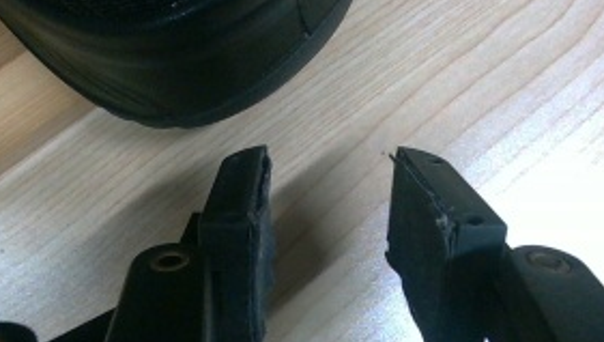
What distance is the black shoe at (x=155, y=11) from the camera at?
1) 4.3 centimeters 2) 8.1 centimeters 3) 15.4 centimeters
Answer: 2
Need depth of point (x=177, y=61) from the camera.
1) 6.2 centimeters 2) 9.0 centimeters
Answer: 2
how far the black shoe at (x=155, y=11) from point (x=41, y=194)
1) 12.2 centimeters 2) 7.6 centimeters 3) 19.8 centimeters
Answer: 2
